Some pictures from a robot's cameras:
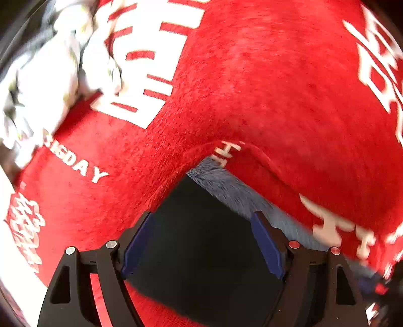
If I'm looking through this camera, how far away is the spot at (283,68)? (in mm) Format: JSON {"result_mm": 142}
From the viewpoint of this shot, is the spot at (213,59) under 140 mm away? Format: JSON {"result": false}
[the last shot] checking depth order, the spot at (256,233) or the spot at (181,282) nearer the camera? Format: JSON {"result": "spot at (256,233)"}
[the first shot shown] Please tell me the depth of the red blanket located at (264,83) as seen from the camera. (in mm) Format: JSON {"result_mm": 172}
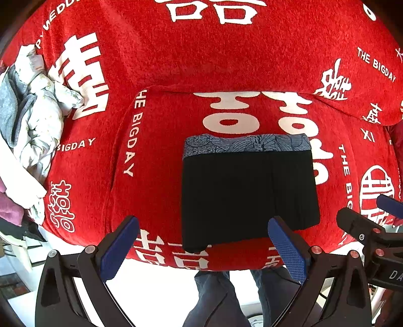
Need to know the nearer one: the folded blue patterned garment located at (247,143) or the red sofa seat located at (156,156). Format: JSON {"result": "folded blue patterned garment"}
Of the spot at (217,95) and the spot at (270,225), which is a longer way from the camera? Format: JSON {"result": "spot at (217,95)"}
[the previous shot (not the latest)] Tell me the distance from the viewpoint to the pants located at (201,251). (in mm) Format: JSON {"result_mm": 173}
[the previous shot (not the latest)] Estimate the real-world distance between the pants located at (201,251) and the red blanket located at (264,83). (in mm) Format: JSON {"result_mm": 231}
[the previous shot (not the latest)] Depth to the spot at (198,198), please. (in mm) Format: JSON {"result_mm": 206}
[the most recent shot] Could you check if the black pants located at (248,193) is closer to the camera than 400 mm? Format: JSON {"result": true}
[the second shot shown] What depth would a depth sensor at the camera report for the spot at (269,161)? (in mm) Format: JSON {"result_mm": 260}
